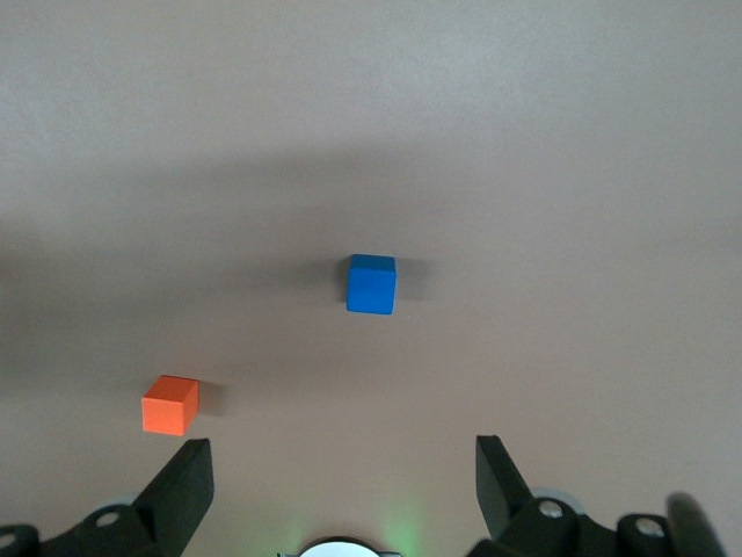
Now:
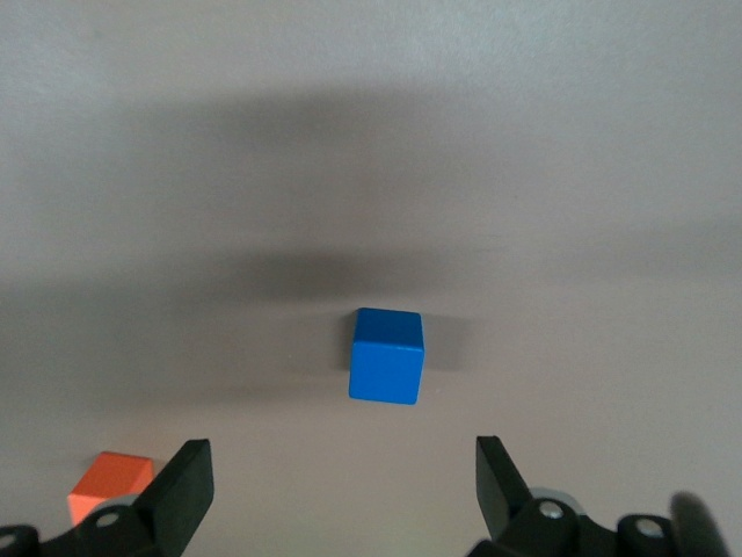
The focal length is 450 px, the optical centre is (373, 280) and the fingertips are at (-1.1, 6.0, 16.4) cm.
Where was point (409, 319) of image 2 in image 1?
[386, 259]
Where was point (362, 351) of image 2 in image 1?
[355, 274]
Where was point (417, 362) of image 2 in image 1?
[392, 281]
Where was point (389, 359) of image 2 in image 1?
[373, 279]
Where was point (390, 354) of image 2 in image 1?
[373, 276]
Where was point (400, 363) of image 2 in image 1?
[380, 282]
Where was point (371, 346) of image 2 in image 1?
[361, 271]
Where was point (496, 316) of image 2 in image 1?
[448, 258]
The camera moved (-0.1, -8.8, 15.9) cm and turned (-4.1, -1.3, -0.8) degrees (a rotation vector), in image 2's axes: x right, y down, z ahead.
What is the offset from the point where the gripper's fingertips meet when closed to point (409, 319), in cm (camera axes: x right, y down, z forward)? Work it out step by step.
In image 1: (386, 259)
Lens distortion: small
Corrected for the turn = (386, 259) rotated by (4.1, 1.3, 0.8) degrees = (397, 227)
Parallax in y = 227 - 319 = -92 px
Pixels from centre = 227 - 280 = -53 px
Depth = (focal length * move down - pixels from centre * move ahead) / parallax = (450 * (-8.8) - (-53) * 15.9) / (-92) = (-3960 - (-842.7)) / (-92) = -3117.3 / (-92) = 33.9 cm
Right of the camera = (x - centre x) * depth / focal length = (409 - 373) * 33.9 / 450 = 2.7 cm
Down from the camera = (y - centre y) * depth / focal length = (319 - 280) * 33.9 / 450 = 2.9 cm
From the fingertips = (right, down, depth) - fingertips = (2.7, 2.9, 33.9) - (-1.1, 6.0, 16.4) = (3.8, -3.1, 17.5) cm
Between the fingers? no
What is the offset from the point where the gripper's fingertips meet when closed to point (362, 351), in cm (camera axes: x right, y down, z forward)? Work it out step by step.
In image 1: (355, 274)
Lens distortion: small
Corrected for the turn = (355, 274) rotated by (4.1, 1.3, 0.8) degrees = (365, 242)
Parallax in y = 242 - 351 = -109 px
Pixels from centre = 242 - 280 = -38 px
Depth = (focal length * move down - pixels from centre * move ahead) / parallax = (450 * (-8.8) - (-38) * 15.9) / (-109) = (-3960 - (-604.2)) / (-109) = -3355.8 / (-109) = 30.8 cm
Right of the camera = (x - centre x) * depth / focal length = (362 - 373) * 30.8 / 450 = -0.8 cm
Down from the camera = (y - centre y) * depth / focal length = (351 - 280) * 30.8 / 450 = 4.9 cm
From the fingertips = (right, down, depth) - fingertips = (-0.8, 4.9, 30.8) - (-1.1, 6.0, 16.4) = (0.3, -1.1, 14.4) cm
Between the fingers? no
